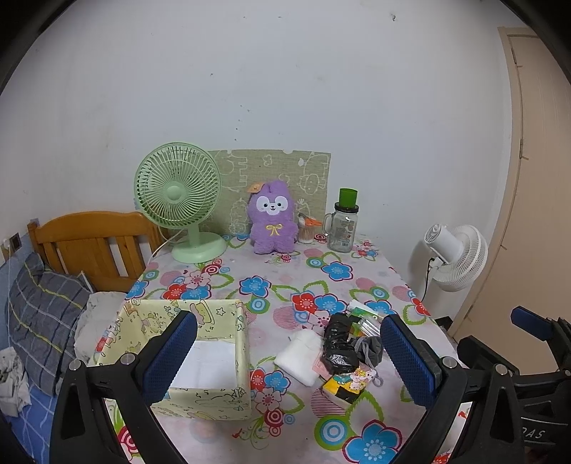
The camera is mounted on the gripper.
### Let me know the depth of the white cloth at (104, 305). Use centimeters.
47.5 centimeters

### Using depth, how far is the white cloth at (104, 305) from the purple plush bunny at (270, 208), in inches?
23.6 inches

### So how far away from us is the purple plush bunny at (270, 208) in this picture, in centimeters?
61.8 centimeters

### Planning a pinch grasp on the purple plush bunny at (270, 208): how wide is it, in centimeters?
12.4 centimeters

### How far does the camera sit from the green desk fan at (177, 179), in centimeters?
42.3 centimeters

